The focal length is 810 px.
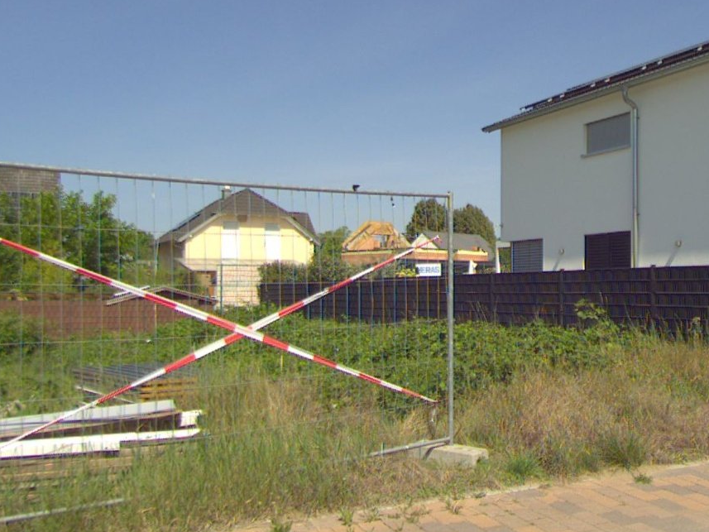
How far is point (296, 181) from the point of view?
17.9 feet

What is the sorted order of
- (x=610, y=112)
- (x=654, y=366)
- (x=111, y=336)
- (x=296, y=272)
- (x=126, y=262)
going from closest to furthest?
(x=654, y=366) < (x=610, y=112) < (x=111, y=336) < (x=296, y=272) < (x=126, y=262)

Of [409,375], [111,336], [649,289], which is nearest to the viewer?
[409,375]

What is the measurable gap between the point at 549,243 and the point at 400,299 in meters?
4.40

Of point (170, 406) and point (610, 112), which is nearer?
point (170, 406)

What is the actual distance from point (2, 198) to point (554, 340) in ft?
114

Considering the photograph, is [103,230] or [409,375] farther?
[103,230]

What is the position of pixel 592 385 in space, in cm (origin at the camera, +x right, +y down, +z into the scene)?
(236, 114, 783)

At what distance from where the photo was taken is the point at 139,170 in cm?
489

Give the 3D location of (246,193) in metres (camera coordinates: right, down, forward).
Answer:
(-6.84, -4.59, 54.94)

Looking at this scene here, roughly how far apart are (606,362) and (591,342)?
3.70ft

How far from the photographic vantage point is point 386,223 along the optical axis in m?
60.2

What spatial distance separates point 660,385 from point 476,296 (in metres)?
9.25

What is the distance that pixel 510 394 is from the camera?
6423mm

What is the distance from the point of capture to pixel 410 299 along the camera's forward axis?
20.8 metres

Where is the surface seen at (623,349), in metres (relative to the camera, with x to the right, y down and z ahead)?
(3.30, 0.99, 9.64)

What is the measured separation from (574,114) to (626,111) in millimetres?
1842

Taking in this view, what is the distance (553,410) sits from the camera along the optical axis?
614 centimetres

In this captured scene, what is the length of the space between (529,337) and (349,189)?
499 centimetres

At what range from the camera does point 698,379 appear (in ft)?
28.3

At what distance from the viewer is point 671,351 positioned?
9234 mm

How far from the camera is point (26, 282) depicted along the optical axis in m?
35.4

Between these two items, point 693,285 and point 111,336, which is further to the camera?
point 111,336
